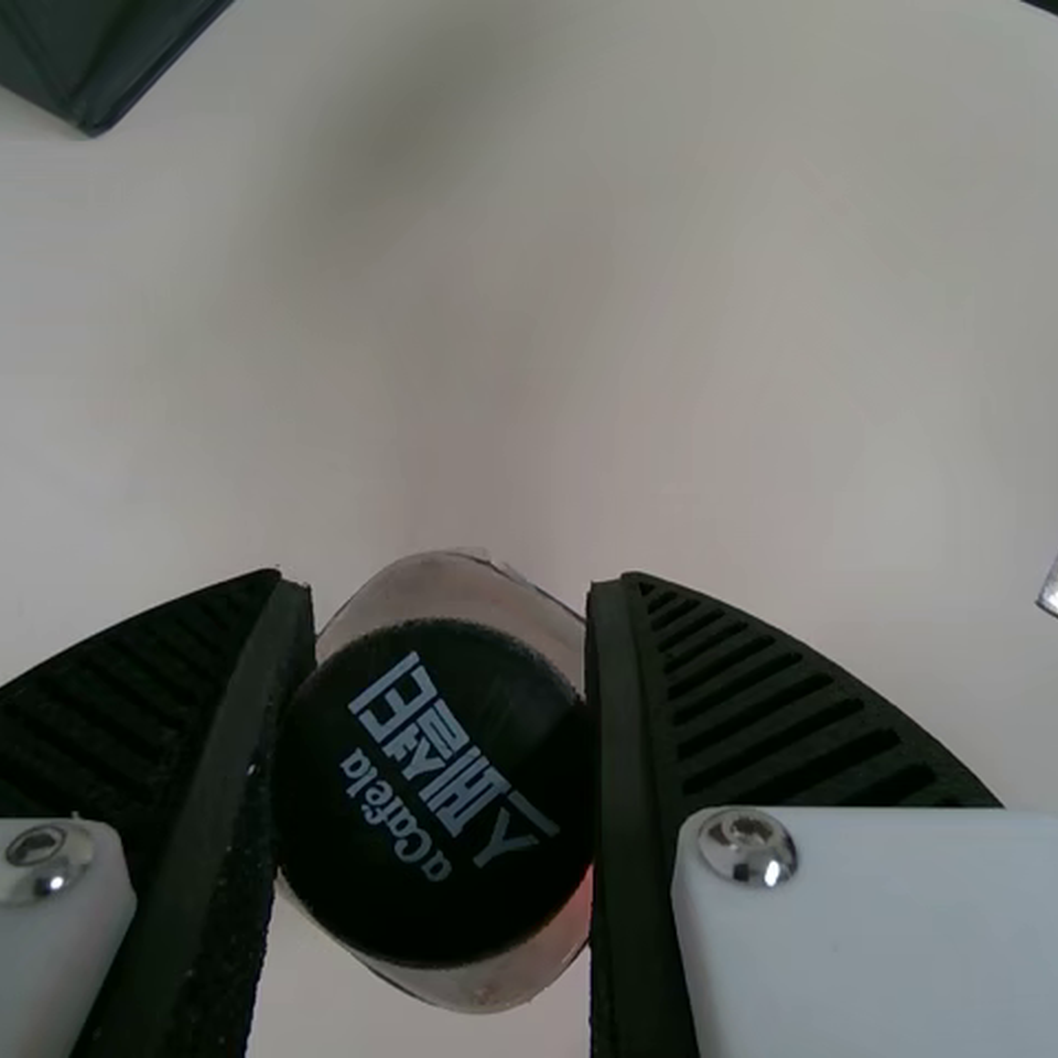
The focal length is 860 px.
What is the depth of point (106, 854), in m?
0.068
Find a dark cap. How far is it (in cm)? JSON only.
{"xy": [433, 759], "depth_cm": 9.8}
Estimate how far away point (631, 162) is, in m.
0.364
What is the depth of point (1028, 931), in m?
0.061
